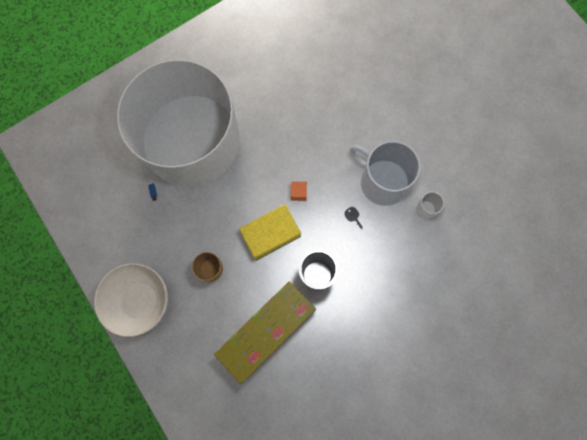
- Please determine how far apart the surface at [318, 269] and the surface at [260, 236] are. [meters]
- roughly 0.116 m
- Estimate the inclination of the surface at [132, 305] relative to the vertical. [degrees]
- roughly 90°
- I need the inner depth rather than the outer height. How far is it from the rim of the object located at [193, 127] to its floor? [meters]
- roughly 0.121 m
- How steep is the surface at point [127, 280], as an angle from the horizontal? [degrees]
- roughly 36°
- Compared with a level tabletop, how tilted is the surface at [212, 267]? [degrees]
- roughly 0°
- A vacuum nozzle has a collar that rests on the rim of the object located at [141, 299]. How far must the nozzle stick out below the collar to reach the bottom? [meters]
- roughly 0.042 m
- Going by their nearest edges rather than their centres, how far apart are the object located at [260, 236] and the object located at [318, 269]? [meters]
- roughly 0.045 m
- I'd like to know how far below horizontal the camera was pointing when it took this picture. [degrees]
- roughly 78°
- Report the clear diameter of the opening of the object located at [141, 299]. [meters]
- roughly 0.116 m
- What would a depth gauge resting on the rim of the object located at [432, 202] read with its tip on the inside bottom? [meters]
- roughly 0.051 m
